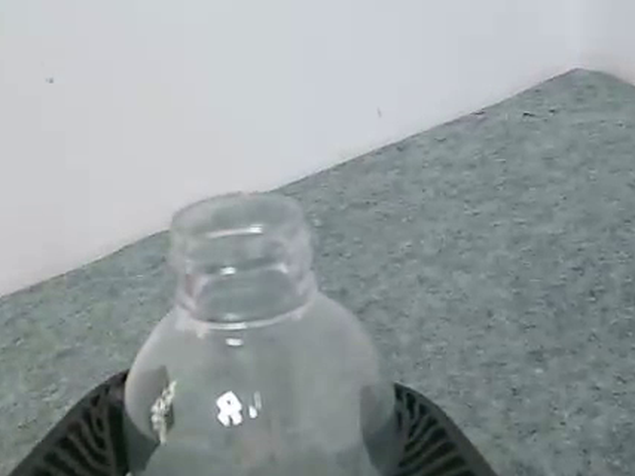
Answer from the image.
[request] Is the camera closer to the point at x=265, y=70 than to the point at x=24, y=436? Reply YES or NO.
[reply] NO
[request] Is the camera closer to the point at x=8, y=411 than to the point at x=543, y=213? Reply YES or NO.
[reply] YES
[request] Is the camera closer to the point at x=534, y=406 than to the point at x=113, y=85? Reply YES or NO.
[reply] YES
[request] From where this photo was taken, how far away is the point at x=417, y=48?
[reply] 61 cm
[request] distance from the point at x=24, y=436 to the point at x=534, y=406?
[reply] 29 cm
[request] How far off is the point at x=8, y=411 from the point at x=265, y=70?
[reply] 33 cm
